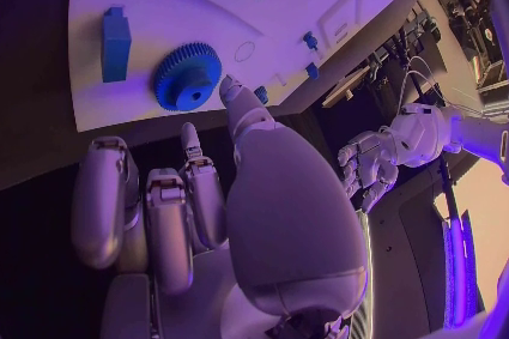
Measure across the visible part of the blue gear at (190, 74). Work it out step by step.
Actual span ≈ 5.6 cm
Endpoints: (156, 98), (218, 57)
Span in the image = √((218 − 156)² + (98 − 57)²) = 74 px
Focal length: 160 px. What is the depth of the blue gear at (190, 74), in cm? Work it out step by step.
Distance = focal length × actual span ÷ span in the image = 160 × 5.6 ÷ 74 = 12.1 cm
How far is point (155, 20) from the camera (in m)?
0.08
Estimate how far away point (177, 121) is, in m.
0.20
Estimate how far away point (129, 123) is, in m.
0.14
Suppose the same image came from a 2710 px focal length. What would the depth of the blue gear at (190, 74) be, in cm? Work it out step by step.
Distance = focal length × actual span ÷ span in the image = 2710 × 5.6 ÷ 74 = 205.1 cm
